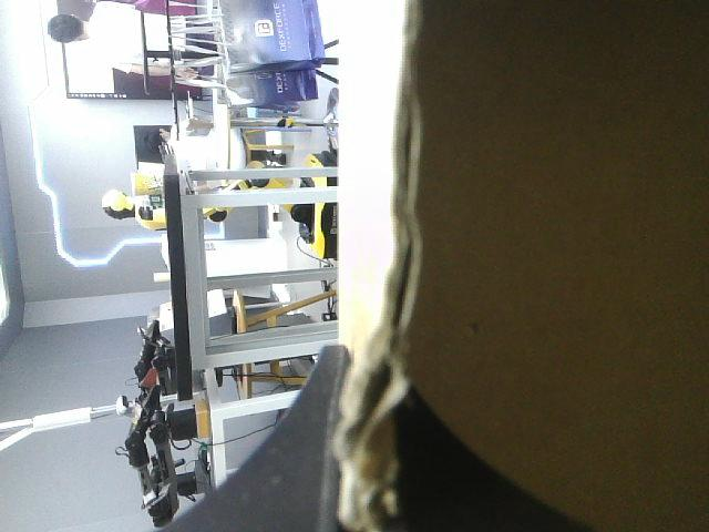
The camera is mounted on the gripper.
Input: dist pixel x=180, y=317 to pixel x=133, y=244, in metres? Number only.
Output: 3.69
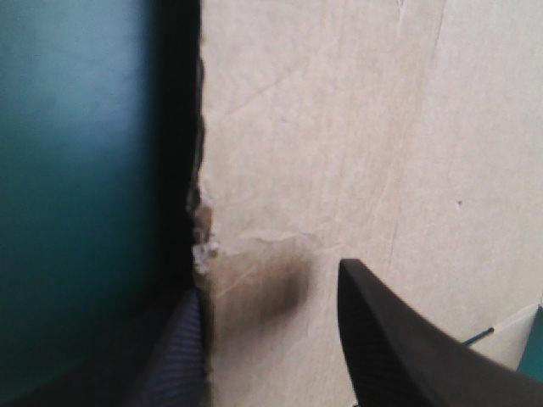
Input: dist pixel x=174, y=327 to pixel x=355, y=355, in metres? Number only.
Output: 0.05
